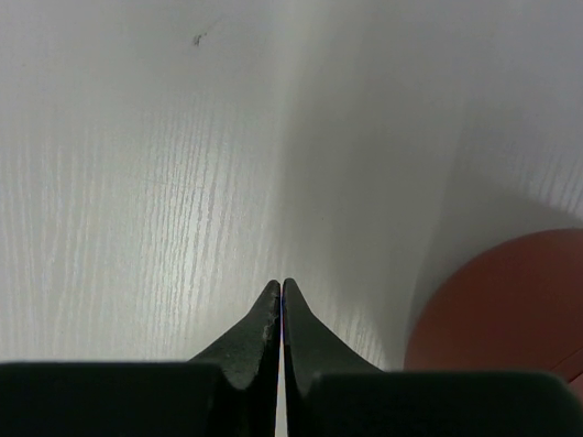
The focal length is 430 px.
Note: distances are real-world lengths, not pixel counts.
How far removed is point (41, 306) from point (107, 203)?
0.065 metres

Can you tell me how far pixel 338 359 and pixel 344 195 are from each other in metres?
0.126

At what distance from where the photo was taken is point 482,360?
0.157m

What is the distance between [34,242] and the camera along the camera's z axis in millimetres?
201

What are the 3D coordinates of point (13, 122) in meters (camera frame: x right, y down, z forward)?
(-0.123, -0.042, 0.188)

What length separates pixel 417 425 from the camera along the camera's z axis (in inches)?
1.20

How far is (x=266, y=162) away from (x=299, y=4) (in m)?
0.066

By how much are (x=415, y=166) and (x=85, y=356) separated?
189 millimetres

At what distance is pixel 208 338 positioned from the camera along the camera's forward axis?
0.706 feet

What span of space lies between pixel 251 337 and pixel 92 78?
148 millimetres

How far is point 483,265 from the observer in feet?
0.642

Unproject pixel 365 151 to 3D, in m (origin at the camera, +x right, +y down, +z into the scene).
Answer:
(0.033, -0.030, 0.195)

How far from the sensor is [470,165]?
197 millimetres

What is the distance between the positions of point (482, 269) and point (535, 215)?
0.127 ft

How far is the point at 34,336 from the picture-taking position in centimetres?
21.3

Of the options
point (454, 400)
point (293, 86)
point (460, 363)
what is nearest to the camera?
point (454, 400)

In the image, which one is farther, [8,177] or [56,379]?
[8,177]

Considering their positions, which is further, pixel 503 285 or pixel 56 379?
pixel 503 285

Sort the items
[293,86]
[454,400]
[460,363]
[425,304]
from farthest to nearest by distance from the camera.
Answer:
[425,304]
[293,86]
[460,363]
[454,400]

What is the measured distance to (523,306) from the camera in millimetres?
158

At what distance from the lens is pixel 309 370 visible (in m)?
0.073

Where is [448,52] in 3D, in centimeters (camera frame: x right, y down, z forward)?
(6.6, -7.0, 18.6)
